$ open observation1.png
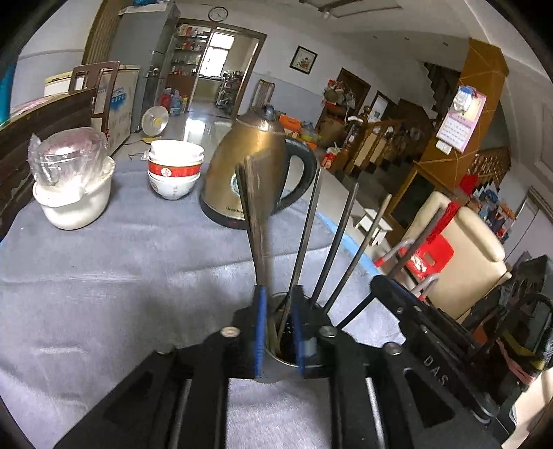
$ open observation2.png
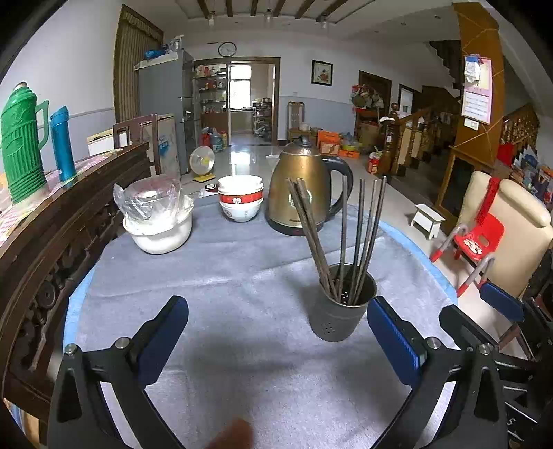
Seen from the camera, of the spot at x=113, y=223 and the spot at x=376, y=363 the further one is the spot at x=113, y=223.
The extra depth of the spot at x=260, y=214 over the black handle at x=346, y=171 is 12.4 cm.
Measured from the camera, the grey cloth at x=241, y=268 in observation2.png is 43.4 cm away.
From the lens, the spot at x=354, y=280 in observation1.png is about 42.9 cm away.
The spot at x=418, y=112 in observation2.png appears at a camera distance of 229.0 cm.
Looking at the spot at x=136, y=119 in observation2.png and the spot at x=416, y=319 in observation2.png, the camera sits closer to the spot at x=416, y=319 in observation2.png.
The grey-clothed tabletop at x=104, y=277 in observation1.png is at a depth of 23.6 cm.
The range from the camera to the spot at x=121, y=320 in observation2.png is 29.6 cm.
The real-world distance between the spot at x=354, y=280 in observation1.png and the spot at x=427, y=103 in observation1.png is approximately 578.8 cm.
